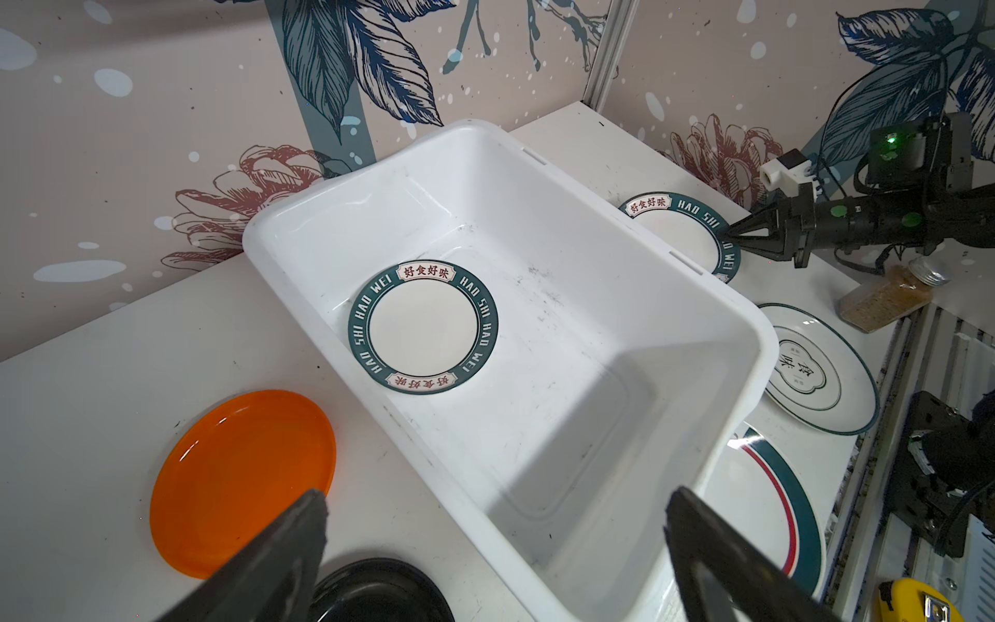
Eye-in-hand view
Suppose the image is cut down the middle and the two halves trade places. Would the orange plate located at x=257, y=452 then sit in the right-hand half?
A) no
B) yes
B
Which side, left or right, should the arm veer to avoid clipping the orange plate located at x=257, y=452?
A) left
B) right
B
